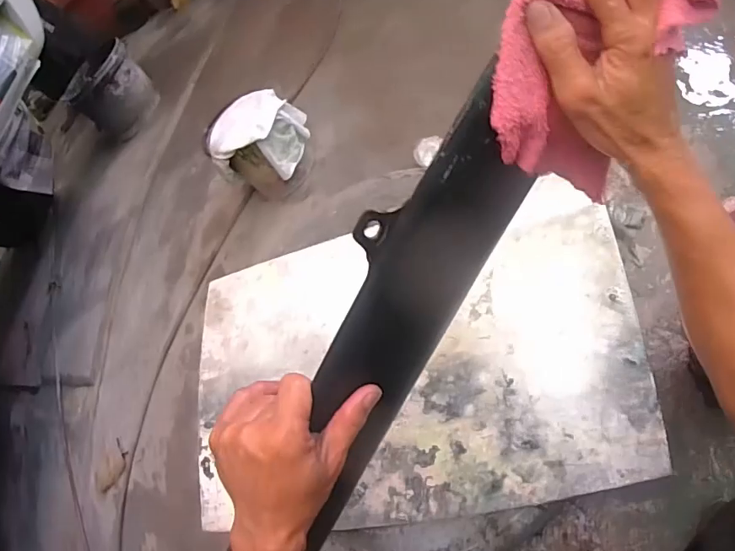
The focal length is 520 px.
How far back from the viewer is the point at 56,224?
203.8cm

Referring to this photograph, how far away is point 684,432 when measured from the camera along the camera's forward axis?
58.1cm

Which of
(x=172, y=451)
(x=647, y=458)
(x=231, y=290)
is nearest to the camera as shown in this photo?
(x=647, y=458)

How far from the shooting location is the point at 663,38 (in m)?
0.24

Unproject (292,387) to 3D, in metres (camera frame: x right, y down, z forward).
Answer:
(-0.051, 0.070, 0.327)

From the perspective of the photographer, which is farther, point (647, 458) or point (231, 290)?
point (231, 290)

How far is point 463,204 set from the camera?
0.31m

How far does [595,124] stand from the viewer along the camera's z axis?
0.869 ft

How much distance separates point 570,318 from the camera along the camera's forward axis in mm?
570

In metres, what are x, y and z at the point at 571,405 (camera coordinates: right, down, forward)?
(0.219, 0.144, 0.525)

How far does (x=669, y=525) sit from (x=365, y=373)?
54.2 centimetres

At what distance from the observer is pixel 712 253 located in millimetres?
271

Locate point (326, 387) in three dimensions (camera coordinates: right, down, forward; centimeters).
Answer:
(-2.9, 7.1, 33.3)

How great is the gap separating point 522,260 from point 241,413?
0.42 meters

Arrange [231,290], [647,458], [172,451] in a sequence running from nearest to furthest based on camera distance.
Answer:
[647,458]
[231,290]
[172,451]

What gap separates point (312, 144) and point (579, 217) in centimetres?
81.7

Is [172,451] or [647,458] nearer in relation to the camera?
[647,458]

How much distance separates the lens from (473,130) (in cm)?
28.2

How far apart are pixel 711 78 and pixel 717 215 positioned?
0.83 m

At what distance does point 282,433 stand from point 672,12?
0.34 meters

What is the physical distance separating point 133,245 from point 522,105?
5.131ft

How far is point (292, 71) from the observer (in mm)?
1507
